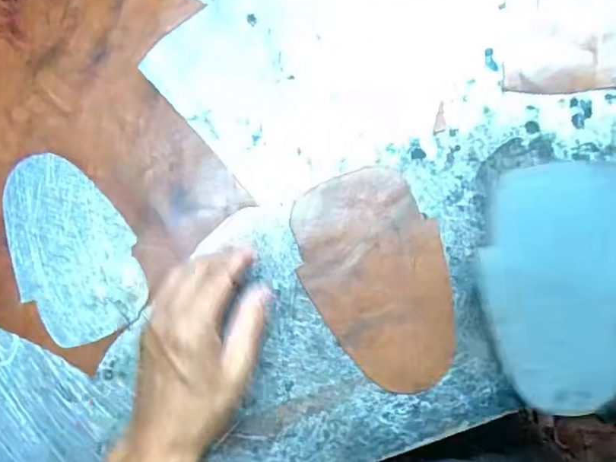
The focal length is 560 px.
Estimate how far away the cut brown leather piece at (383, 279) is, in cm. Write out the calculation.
Opposite edges: (343, 174), (416, 392)
Physical size ~ 17.3 cm
Apparent size = sqrt((416 - 343)**2 + (392 - 174)**2) = 230 px
Depth = focal length * physical size / apparent size = 560 * 17.3 / 230 = 42.1 cm
